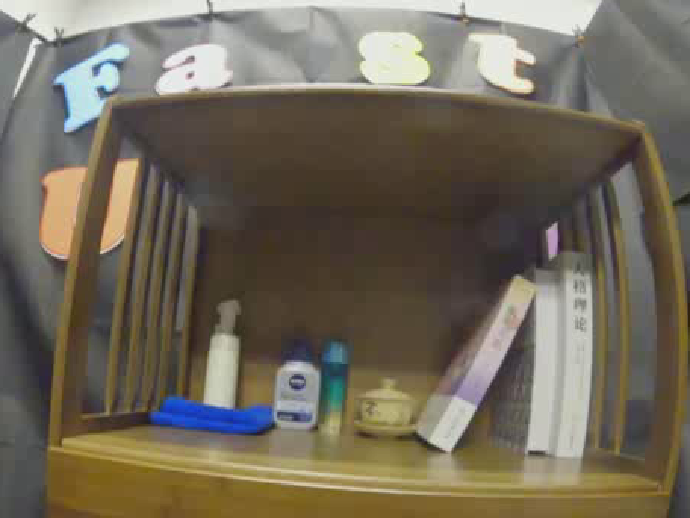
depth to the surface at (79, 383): 37.2 cm
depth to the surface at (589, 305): 54.5 cm
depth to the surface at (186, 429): 51.9 cm
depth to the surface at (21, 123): 111.8 cm
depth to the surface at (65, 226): 104.4 cm
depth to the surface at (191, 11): 112.3 cm
